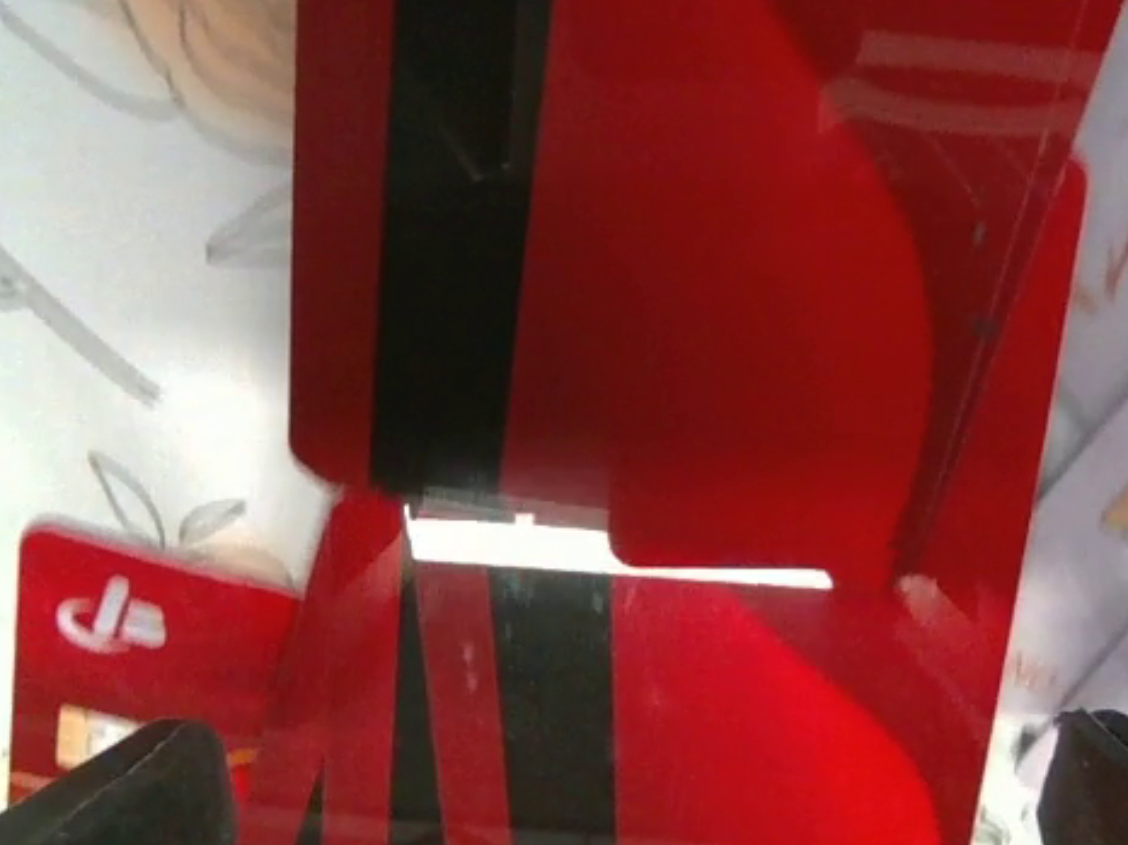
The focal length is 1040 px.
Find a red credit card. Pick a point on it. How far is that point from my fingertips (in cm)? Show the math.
Where the fingertips would meet: at (647, 773), depth: about 9.5 cm
Red credit card: at (148, 630), depth: about 10.4 cm
Ahead = object depth - fingertip depth = 10.4 - 9.5 = 0.9 cm
Right of the fingertips: about -5.0 cm
Down from the fingertips: about -1.1 cm
Total distance = sqrt(ahead^2 + right^2 + down^2) = sqrt(0.9^2 + (-5.0)^2 + (-1.1)^2) = 5.2 cm
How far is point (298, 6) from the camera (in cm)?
7.5
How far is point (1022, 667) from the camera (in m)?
0.101
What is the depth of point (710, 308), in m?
0.084
